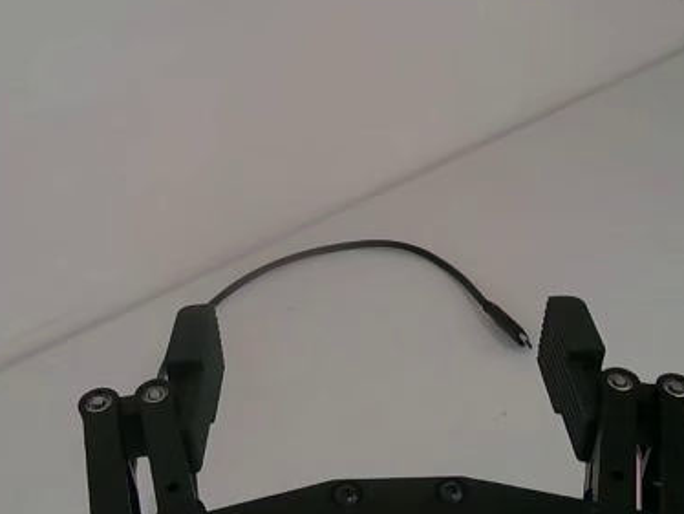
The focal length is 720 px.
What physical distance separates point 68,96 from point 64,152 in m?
0.035

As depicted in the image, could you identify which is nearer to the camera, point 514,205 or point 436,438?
point 436,438

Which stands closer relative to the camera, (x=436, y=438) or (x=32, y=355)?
(x=436, y=438)

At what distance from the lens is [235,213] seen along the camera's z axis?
1.726ft

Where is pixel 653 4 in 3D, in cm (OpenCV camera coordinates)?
(30.4, -24.6, 70.1)

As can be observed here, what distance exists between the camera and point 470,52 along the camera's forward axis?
59.3cm

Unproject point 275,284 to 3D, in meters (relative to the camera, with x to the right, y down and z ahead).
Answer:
(-0.049, 0.021, 0.537)

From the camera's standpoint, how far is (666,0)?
2.327 ft

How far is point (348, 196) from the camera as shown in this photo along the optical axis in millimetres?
575

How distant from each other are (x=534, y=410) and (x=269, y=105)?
0.907 ft

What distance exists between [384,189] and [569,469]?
312 millimetres

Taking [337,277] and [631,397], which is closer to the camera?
[631,397]

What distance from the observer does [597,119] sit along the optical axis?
2.116 ft

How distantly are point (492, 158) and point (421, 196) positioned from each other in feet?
0.262

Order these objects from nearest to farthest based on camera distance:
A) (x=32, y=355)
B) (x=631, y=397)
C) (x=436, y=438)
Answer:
1. (x=631, y=397)
2. (x=436, y=438)
3. (x=32, y=355)

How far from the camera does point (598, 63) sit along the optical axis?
0.687 meters

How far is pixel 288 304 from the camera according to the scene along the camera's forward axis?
50.9cm

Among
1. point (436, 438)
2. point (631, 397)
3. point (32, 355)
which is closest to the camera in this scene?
point (631, 397)

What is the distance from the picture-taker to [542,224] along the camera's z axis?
1.688ft

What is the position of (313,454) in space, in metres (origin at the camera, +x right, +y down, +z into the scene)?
(-0.015, 0.107, 0.384)

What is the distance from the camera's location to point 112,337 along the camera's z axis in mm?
527

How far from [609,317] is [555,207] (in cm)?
13.6

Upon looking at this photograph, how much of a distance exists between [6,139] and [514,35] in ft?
1.341
